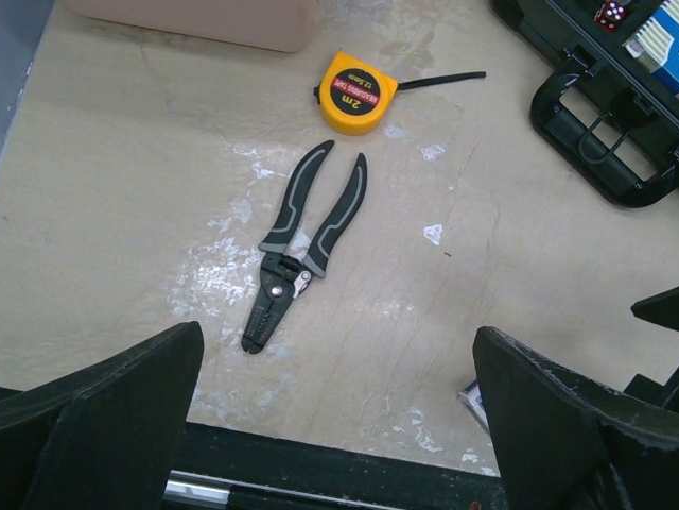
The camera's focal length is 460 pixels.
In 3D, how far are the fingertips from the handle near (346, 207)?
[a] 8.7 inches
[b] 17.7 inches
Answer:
a
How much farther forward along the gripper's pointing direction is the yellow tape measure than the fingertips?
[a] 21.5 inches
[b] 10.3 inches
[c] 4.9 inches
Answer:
b
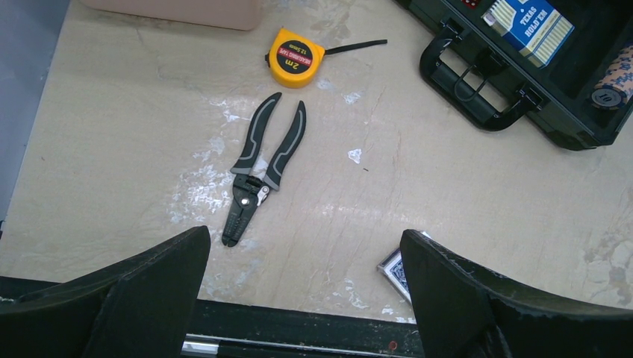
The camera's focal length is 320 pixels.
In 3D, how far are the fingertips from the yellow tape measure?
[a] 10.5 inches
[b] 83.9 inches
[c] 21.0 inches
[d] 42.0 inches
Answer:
a
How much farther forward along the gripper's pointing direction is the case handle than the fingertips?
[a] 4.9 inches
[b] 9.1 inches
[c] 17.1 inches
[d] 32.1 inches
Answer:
b
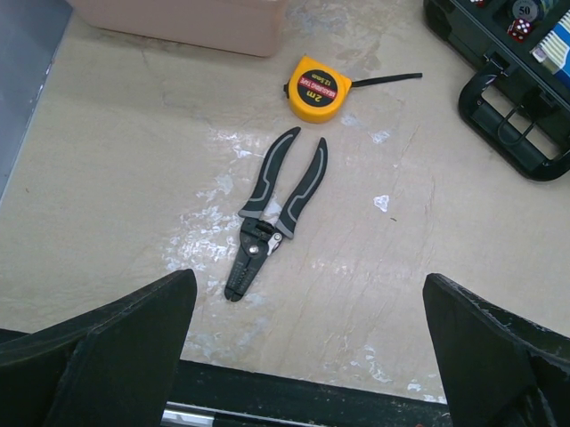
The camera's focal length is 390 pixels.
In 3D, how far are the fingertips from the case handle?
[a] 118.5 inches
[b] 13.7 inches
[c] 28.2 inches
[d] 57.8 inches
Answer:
b
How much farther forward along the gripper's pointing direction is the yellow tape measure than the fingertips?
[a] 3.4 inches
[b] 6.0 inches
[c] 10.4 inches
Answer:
c
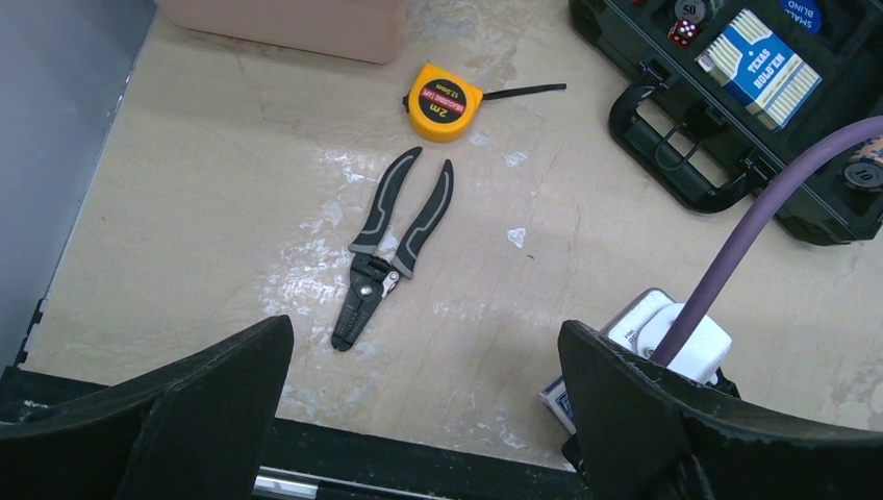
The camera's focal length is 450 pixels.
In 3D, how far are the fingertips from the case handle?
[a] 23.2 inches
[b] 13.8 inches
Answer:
b
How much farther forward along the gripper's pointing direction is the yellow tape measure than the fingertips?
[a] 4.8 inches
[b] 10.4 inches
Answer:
b
